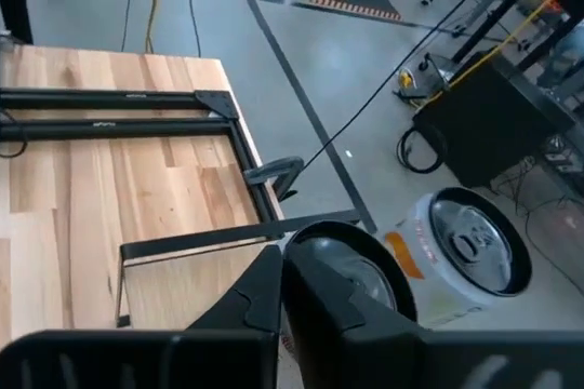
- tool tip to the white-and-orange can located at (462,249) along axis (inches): 1.5
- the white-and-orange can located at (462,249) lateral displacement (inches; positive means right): 3.2
